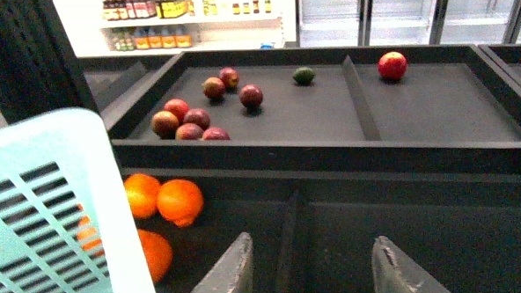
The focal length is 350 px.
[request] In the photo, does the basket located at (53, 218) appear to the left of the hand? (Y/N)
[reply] Y
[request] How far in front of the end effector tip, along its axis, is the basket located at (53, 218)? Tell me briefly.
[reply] That'd be 6.4 in.
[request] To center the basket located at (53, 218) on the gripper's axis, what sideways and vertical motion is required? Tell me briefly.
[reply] Move 8.1 in to the left and 4.7 in down.
